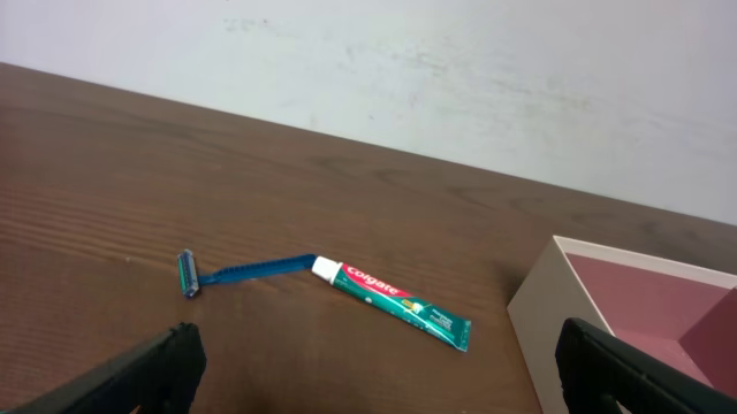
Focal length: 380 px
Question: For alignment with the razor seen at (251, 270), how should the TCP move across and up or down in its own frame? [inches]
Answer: It's 4.1 inches to the left and 4.7 inches down.

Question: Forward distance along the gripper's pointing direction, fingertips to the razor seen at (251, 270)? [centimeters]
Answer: 19.6 centimeters from the fingertips.

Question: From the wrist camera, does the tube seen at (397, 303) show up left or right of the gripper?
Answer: Easy: right.

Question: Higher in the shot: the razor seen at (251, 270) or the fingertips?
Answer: The razor seen at (251, 270) is higher in the shot.

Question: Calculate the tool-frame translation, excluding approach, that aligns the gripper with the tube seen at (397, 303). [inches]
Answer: To center the tube seen at (397, 303) on the tool axis, the gripper moves 0.9 inches to the right and 5.4 inches down.

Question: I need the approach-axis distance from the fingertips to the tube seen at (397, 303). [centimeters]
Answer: The tube seen at (397, 303) is 17.7 centimeters ahead.

